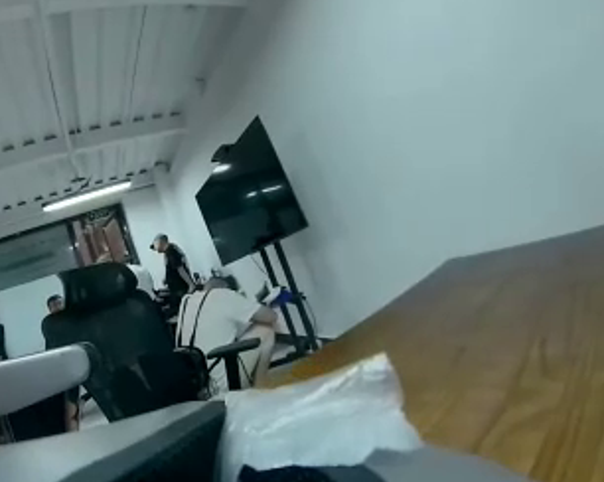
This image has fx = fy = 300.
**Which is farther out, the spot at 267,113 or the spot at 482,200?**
Looks like the spot at 267,113.

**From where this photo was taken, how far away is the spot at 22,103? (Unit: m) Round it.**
The spot at 22,103 sits about 1.6 metres away.

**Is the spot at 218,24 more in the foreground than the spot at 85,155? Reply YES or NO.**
YES

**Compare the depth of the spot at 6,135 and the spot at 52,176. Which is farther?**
The spot at 52,176 is the farther one.

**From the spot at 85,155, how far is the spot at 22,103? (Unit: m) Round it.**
That's roughly 1.2 metres.

